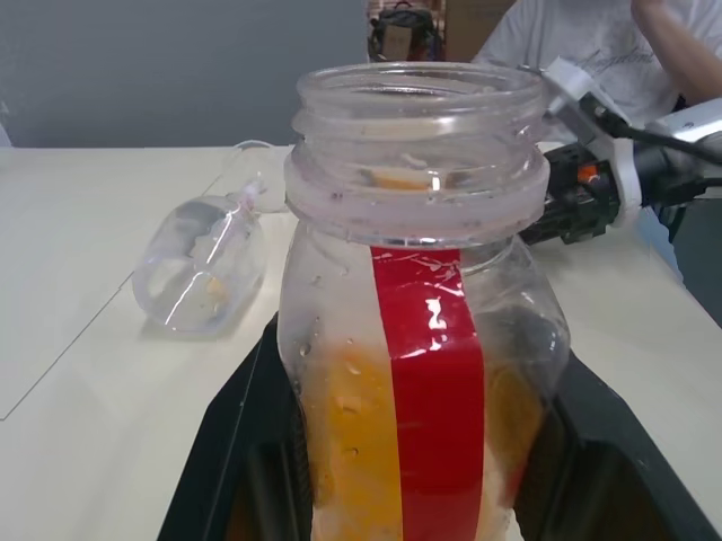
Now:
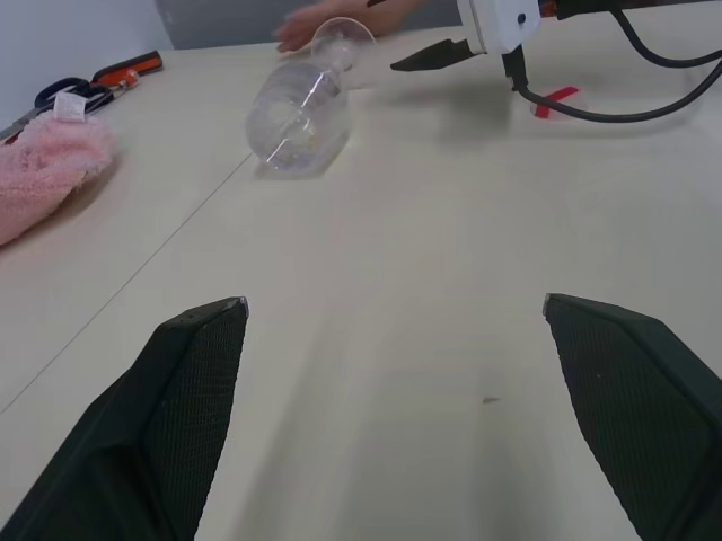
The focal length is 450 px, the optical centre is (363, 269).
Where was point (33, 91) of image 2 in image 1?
out of view
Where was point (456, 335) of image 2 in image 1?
out of view
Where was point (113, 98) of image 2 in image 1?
out of view
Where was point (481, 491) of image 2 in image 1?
out of view
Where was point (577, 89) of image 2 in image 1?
hidden
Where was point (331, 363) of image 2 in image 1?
out of view
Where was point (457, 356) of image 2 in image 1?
out of view
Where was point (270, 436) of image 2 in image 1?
out of view
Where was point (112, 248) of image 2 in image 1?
out of view
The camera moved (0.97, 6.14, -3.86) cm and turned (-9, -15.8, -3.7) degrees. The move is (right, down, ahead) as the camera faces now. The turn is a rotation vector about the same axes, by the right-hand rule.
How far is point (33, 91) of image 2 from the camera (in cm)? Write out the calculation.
In image 1: out of view, so can't triangulate
Estimated depth ≈ 57.6 cm
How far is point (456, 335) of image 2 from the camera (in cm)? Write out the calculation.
In image 1: out of view, so can't triangulate
Estimated depth ≈ 20.8 cm
